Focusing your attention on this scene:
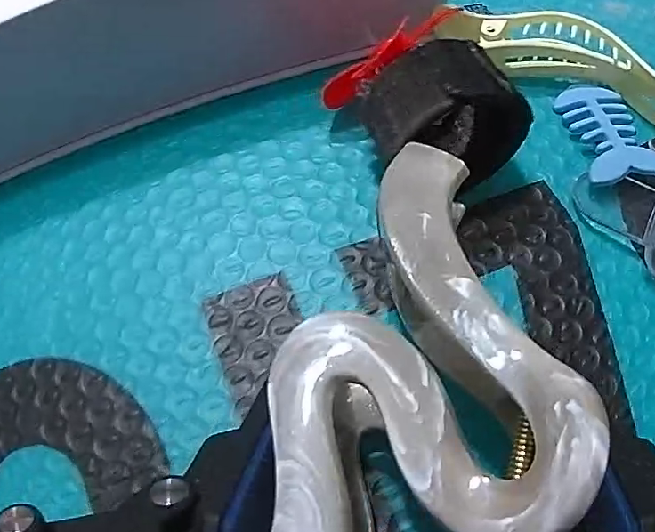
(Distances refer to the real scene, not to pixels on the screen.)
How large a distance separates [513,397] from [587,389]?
0.046 feet

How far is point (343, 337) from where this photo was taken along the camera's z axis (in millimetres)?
100

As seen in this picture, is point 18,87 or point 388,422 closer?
point 388,422

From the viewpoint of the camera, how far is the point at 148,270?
0.498ft

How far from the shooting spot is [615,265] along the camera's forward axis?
144 mm

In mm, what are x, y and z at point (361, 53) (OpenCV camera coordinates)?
(11, -80, 196)

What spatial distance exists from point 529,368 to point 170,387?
0.286 feet

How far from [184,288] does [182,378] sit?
26 millimetres

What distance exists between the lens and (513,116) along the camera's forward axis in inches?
5.46

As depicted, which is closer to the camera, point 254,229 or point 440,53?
point 440,53

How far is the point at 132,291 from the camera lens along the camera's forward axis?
148mm

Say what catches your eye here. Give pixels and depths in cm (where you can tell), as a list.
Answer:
- pearl clip [427, 423]: 9.2 cm
- black ring [449, 103]
- red fan [367, 64]: 16.0 cm

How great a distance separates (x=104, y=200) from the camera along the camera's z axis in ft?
0.546

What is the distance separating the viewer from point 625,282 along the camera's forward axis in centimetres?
14.1

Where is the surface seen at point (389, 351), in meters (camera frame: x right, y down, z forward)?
(0.011, 0.016, 0.098)

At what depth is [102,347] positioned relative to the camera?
0.140 metres

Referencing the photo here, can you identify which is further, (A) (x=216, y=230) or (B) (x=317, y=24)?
(B) (x=317, y=24)

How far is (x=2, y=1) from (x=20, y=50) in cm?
16.7
